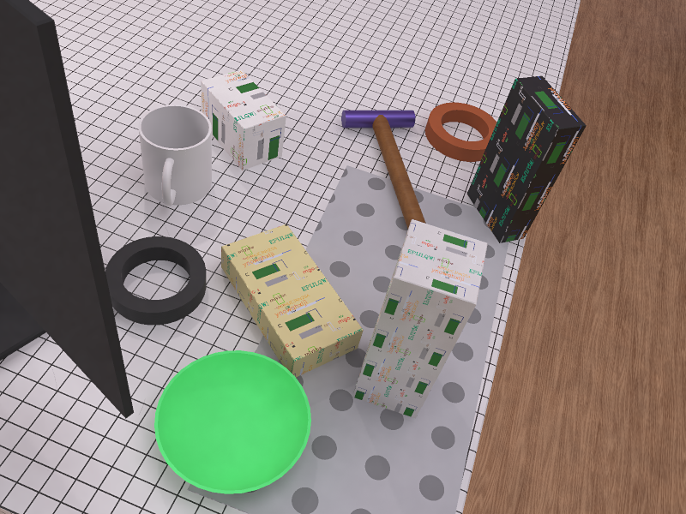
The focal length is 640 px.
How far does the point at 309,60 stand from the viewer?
1.08m

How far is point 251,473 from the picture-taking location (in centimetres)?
60.9

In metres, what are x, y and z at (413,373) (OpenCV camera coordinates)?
(0.068, 0.112, 0.621)

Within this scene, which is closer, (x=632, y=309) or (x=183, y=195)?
(x=183, y=195)

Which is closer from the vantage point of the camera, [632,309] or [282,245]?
[282,245]

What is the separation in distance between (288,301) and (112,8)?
2.279ft

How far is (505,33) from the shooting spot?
1.24 meters

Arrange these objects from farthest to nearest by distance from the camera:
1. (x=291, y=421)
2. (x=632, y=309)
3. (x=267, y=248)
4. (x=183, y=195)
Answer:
(x=632, y=309), (x=183, y=195), (x=267, y=248), (x=291, y=421)

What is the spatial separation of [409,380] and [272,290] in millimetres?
184

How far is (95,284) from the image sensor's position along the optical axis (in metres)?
0.40

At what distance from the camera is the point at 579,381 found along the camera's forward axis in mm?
1628

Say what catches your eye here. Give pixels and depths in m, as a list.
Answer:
- bowl [232,421]: 0.644 m
- box [290,300]: 0.707 m

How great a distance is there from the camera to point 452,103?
3.365 feet

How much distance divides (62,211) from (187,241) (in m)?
0.43

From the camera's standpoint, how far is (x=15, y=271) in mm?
530

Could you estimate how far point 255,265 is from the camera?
2.400 ft

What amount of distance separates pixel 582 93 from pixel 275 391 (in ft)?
7.32

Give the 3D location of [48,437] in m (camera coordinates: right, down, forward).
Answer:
(-0.280, 0.172, 0.612)
